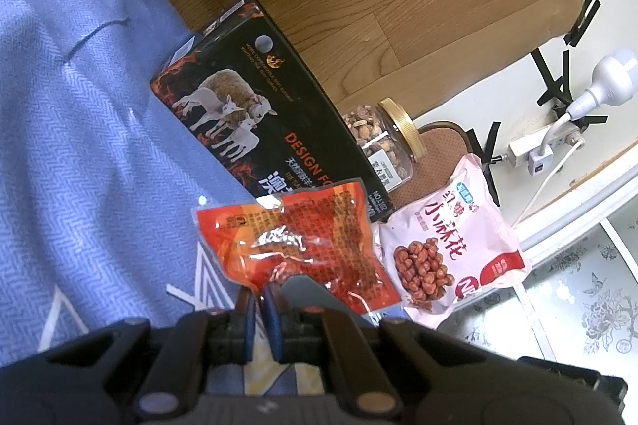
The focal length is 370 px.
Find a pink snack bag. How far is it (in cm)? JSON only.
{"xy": [448, 246], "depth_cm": 50.8}
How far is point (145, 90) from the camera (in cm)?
19.9
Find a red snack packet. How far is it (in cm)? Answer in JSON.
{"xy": [317, 234], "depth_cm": 17.7}
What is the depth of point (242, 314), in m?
0.107
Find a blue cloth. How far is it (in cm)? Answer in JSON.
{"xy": [31, 186], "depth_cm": 10.4}
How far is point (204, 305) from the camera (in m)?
0.156
